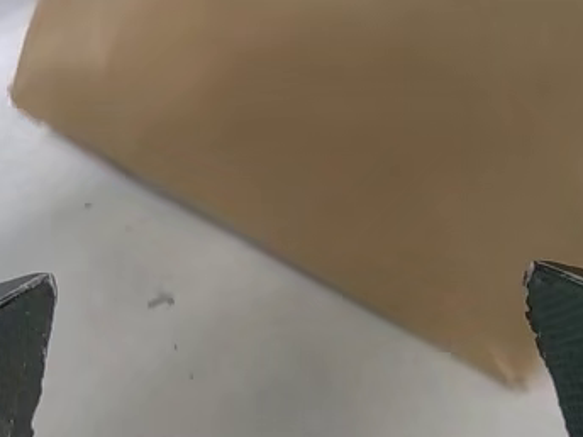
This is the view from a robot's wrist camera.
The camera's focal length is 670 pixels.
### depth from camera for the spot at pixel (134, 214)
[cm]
It's 22.9 centimeters away.

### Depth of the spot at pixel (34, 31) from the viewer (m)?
It's about 0.247 meters away.

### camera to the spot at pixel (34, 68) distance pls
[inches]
The depth is 9.9 inches.

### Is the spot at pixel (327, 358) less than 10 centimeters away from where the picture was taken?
no

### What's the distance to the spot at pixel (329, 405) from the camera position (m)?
It's about 0.183 meters away.

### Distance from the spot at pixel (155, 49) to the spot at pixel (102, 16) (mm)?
Best guess: 27 millimeters.

